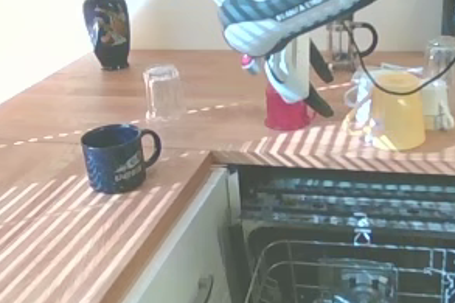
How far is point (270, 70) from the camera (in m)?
0.916
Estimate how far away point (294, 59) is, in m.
0.967
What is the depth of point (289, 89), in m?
0.944
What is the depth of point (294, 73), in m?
0.944
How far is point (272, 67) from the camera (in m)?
0.921
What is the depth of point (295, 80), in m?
0.940
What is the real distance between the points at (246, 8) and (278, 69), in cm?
16.7
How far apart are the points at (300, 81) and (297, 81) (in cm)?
1.2
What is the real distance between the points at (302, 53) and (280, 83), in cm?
8.6
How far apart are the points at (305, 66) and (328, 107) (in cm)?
9.3
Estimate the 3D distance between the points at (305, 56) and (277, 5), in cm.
26.7
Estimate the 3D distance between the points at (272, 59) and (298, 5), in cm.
20.9
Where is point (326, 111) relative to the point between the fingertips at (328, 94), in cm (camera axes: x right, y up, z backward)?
-0.7, -3.1, 3.7
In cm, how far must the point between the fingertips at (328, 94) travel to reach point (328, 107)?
5.2
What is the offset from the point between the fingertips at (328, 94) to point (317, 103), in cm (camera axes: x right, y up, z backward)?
-2.5, -1.9, 5.6
